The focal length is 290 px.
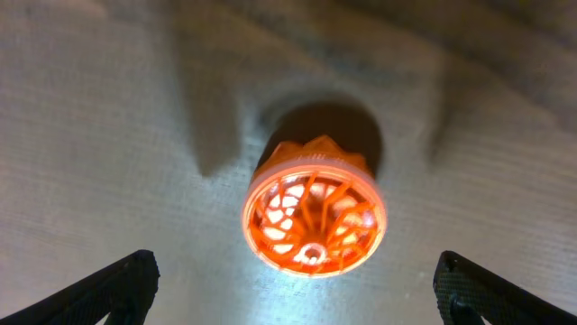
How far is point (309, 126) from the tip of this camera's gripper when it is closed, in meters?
0.050

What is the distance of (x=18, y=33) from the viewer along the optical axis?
3.93 inches

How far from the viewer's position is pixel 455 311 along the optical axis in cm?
8.6

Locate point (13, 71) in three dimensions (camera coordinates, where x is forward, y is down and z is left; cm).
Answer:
(10.6, -3.3, 10.1)

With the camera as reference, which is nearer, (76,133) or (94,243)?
(76,133)

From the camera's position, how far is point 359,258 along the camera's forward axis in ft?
0.354

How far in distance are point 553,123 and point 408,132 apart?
0.168ft

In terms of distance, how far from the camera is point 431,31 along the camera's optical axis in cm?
9.3

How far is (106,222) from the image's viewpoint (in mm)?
137

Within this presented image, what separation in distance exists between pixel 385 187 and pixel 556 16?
0.250 ft

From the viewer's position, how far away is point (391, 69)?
0.099m

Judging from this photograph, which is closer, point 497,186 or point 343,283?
point 497,186

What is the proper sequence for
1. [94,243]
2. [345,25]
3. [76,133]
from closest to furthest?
1. [345,25]
2. [76,133]
3. [94,243]

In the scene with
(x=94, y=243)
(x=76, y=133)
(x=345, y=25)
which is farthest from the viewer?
(x=94, y=243)

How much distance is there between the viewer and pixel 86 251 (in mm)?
147

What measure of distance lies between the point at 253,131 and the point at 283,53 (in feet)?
0.100

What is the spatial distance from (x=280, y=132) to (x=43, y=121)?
94 millimetres

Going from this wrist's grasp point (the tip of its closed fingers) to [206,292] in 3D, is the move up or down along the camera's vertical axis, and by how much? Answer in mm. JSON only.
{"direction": "down", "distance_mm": 36}

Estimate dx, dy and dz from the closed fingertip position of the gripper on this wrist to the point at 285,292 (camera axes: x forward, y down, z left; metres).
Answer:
(0.059, 0.035, 0.002)

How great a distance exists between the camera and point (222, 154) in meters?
0.117

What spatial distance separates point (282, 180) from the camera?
0.096 metres

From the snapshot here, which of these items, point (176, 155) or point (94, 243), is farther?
point (94, 243)

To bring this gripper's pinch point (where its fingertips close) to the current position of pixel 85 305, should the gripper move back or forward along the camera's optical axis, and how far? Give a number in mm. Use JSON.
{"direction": "back", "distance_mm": 28}

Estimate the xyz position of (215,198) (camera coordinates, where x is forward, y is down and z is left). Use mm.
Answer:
(128, 15, 33)

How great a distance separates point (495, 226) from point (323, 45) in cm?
10.8

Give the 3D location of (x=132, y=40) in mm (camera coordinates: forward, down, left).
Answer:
(99, -42, 54)

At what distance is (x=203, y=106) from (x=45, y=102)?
0.202ft
